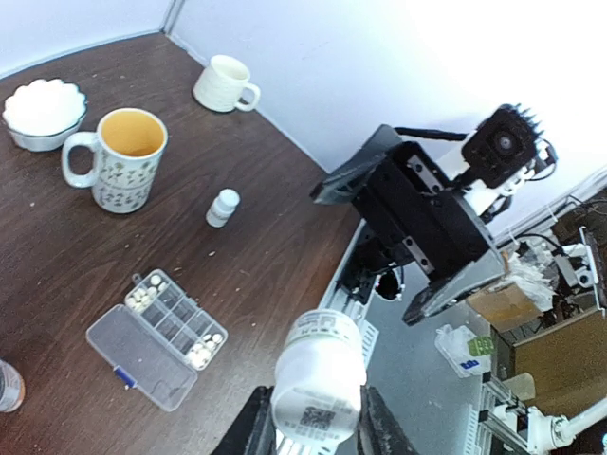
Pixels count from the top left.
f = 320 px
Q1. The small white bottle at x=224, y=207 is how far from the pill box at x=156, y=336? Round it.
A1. The distance is about 20 centimeters.

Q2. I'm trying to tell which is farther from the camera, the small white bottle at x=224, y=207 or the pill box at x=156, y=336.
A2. The small white bottle is farther.

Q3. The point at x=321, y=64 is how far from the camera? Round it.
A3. Roughly 65 centimeters.

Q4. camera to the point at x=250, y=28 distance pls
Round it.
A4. Somewhere near 64 centimeters.

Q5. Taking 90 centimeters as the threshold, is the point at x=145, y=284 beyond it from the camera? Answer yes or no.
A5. No

